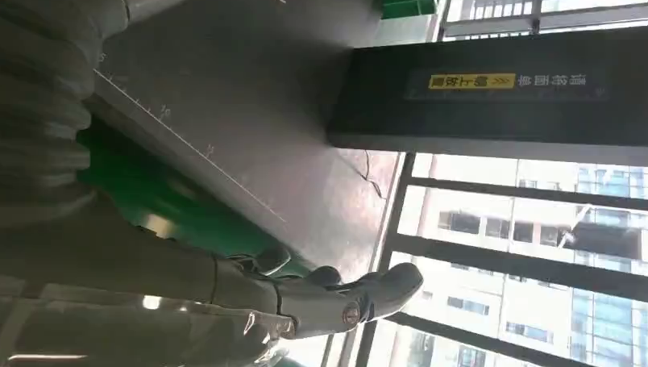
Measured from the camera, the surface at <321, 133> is 43.5 cm away.
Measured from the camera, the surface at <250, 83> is 30.3 cm away.
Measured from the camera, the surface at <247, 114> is 30.6 cm away.
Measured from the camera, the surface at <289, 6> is 33.8 cm away.
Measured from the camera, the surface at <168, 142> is 23.8 cm away.
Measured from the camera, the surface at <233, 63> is 28.1 cm away.
